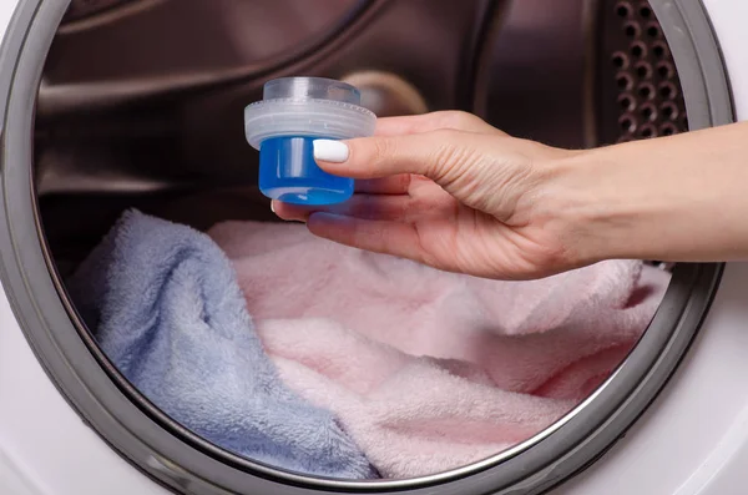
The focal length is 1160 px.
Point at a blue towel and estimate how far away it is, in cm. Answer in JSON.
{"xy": [201, 348], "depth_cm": 64.4}
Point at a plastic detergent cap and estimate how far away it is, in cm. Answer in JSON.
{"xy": [308, 111], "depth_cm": 57.5}
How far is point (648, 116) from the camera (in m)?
0.75
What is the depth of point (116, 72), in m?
0.69
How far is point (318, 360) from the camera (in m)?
0.69
